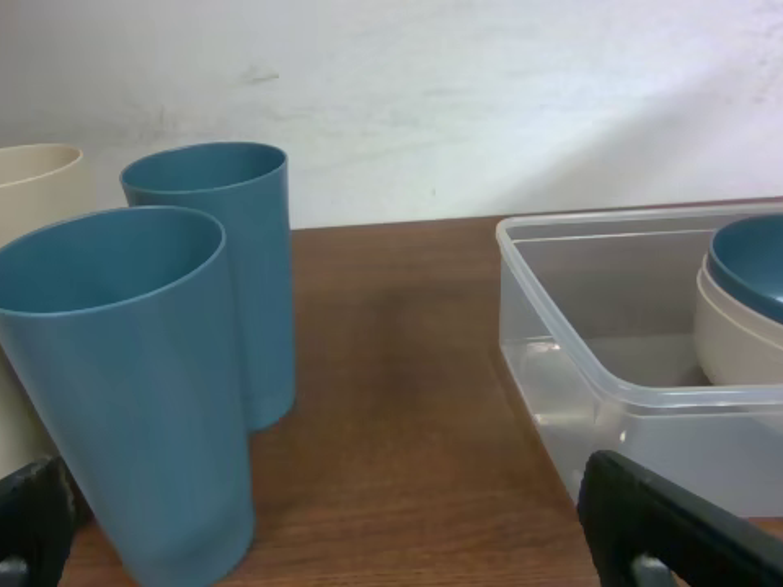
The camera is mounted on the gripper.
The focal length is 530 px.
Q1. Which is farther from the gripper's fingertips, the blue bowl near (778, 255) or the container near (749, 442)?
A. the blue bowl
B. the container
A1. A.

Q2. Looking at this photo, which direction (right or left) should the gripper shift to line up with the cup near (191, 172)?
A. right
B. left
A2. B.

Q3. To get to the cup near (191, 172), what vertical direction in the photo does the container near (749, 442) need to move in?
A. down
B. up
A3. B.

